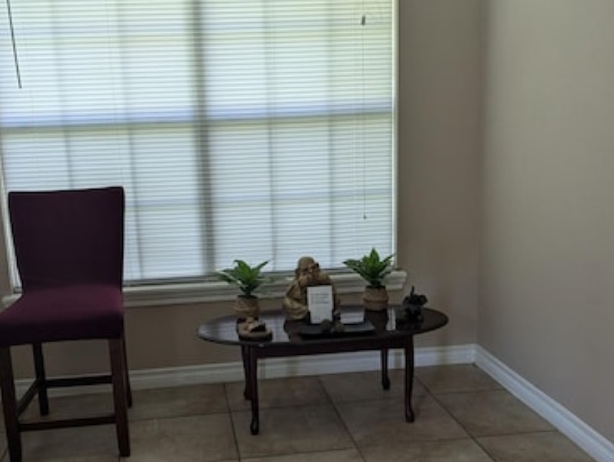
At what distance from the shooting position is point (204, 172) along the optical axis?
328 cm

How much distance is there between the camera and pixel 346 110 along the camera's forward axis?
337cm

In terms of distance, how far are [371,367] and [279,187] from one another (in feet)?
3.44

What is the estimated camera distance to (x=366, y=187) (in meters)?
3.44

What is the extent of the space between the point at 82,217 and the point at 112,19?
90cm

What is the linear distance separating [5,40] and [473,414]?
2.61 m

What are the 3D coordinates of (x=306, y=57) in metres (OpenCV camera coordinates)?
(-0.01, -0.81, 3.30)

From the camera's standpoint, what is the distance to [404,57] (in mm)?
3361

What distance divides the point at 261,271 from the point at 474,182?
45.0 inches

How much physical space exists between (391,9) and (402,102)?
1.41 feet

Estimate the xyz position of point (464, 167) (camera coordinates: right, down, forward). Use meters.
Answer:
(0.77, -0.31, 3.50)

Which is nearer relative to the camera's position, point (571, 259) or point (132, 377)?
point (571, 259)

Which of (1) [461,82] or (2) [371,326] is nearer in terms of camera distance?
(2) [371,326]

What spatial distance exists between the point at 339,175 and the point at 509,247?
2.81 feet

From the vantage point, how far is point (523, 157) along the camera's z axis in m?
3.07

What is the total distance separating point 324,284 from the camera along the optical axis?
3.02 meters

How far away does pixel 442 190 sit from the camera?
3.50 m

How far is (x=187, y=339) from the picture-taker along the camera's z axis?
3.37 meters

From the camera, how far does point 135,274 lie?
3.28 meters

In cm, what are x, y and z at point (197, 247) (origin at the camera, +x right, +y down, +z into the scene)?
(-53, 8, 333)

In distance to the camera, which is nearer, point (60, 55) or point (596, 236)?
point (596, 236)
